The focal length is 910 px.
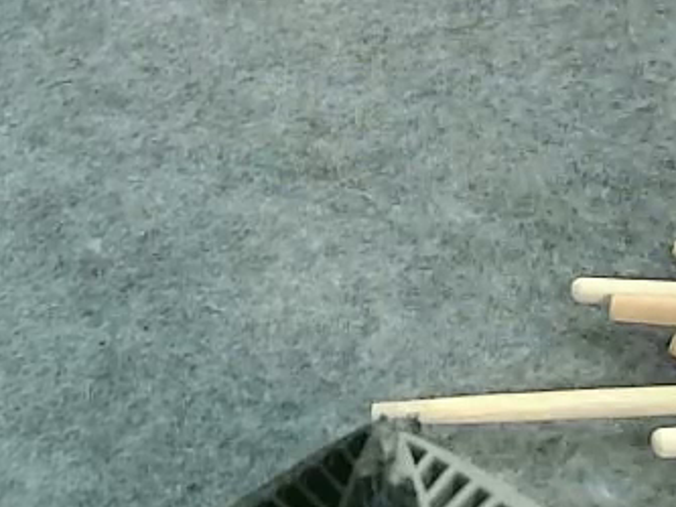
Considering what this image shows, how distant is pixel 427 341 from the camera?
19.2cm

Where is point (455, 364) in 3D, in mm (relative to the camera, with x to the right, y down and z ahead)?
(24, 23, 188)

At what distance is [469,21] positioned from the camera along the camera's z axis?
0.780 ft

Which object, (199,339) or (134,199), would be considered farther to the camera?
(134,199)

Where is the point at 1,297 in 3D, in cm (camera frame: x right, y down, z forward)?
(-7.8, 1.0, 22.1)

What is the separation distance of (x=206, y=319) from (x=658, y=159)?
0.354ft

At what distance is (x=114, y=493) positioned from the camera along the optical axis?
0.188 meters

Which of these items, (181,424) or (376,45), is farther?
(376,45)

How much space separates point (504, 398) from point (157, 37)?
14.5 cm

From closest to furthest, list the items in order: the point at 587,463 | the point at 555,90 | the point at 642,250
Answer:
the point at 587,463 → the point at 642,250 → the point at 555,90

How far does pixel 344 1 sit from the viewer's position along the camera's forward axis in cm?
25.1

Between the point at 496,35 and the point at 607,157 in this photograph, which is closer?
the point at 607,157

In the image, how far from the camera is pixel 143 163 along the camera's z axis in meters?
0.234

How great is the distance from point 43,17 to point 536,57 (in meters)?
0.139

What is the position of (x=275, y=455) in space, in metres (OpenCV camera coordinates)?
(-0.013, 0.041, 0.185)

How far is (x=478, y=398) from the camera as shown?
17.4 centimetres

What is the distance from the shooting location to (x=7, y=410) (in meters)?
0.204

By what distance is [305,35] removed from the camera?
0.247 metres

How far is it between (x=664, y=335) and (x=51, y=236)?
14.4 centimetres

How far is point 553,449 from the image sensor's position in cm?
17.3

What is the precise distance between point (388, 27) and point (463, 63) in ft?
0.080

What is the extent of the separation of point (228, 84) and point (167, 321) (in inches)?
2.72

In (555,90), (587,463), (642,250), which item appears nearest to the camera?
(587,463)
